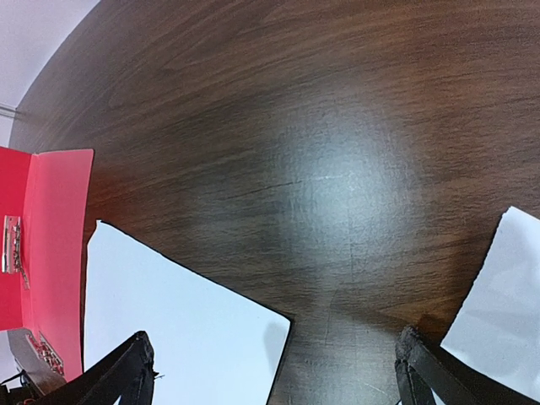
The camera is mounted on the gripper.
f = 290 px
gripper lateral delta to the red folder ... 33.3 centimetres left
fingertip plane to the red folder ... 25.0 centimetres
